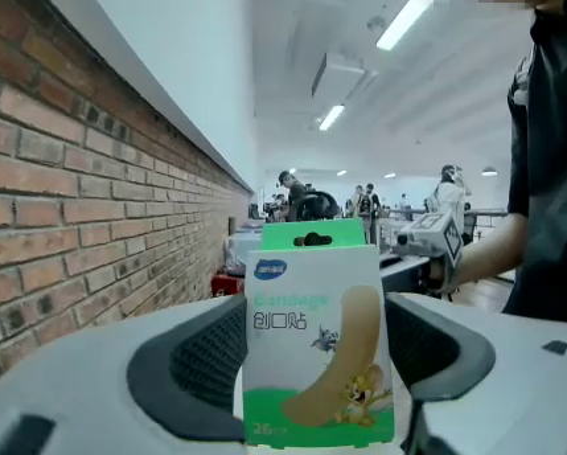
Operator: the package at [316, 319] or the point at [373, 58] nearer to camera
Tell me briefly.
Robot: The package at [316, 319], by the look of it.
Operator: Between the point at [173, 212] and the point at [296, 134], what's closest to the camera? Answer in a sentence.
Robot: The point at [173, 212] is nearer.
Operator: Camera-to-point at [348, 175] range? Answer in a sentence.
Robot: It's 4.16 m away.
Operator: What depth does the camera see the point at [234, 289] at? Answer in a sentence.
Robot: It's roughly 1.63 m from the lens.
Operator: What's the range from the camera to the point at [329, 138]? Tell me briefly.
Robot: Close to 4.23 m.
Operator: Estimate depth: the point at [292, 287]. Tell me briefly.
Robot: Looks like 0.10 m.
